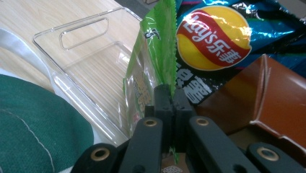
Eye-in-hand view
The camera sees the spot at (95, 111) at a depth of 23.5 cm.
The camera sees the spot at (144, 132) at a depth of 6.2 cm.
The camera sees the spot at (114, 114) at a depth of 24.3 cm.
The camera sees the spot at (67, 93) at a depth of 23.7 cm.
